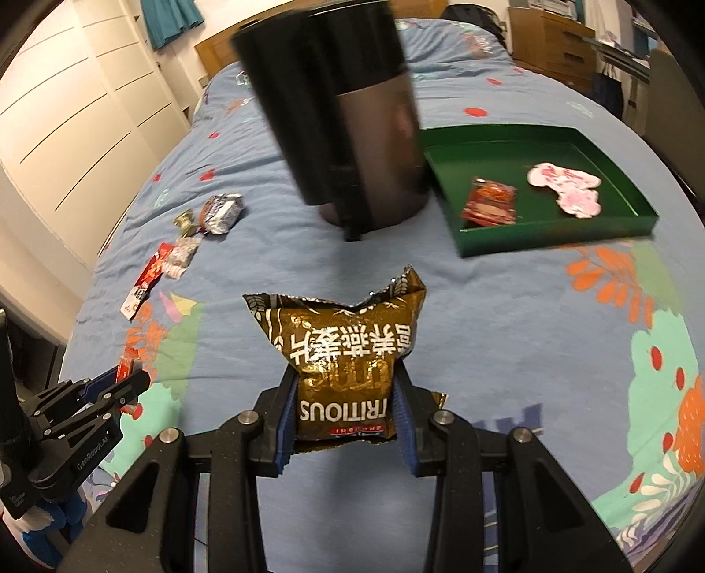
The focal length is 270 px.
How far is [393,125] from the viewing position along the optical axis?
197 millimetres

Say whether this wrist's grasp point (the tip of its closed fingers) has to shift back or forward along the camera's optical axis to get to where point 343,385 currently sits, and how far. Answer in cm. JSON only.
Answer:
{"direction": "back", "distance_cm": 3.2}

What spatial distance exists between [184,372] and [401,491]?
23.8 centimetres

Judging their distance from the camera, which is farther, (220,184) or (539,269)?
(220,184)

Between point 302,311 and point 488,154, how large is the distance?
13.84 inches

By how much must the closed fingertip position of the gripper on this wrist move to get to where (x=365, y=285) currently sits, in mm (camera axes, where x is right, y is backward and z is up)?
(17, -111, 45)

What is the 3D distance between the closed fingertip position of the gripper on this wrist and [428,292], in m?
0.121

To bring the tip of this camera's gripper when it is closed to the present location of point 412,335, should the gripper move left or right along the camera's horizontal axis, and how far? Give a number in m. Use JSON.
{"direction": "right", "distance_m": 0.027}

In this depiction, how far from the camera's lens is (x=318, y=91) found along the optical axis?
0.154 meters

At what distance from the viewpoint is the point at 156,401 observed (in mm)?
236

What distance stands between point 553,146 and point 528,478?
1.517 ft

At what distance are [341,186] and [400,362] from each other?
155mm

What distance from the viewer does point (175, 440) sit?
6.2 centimetres

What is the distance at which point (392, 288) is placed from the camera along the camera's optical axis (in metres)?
0.121

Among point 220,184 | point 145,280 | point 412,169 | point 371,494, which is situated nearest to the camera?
point 371,494

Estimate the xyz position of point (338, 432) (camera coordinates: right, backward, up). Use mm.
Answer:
(-2, -97, -53)

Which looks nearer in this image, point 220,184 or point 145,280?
point 145,280

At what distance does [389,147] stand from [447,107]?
0.339 m

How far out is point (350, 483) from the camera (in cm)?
15.8

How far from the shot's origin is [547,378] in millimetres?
152

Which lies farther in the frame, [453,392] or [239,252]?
[239,252]

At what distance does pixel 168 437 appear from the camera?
62 mm

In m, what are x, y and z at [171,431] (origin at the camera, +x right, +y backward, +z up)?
(-0.055, -0.065, -0.043)

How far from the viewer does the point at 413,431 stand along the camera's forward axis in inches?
2.85

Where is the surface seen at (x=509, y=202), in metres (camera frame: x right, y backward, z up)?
(0.173, -0.235, 0.098)

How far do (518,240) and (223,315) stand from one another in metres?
0.302

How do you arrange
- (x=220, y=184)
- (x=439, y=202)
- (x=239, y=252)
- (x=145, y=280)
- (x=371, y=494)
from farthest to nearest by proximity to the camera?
(x=220, y=184) → (x=145, y=280) → (x=239, y=252) → (x=439, y=202) → (x=371, y=494)
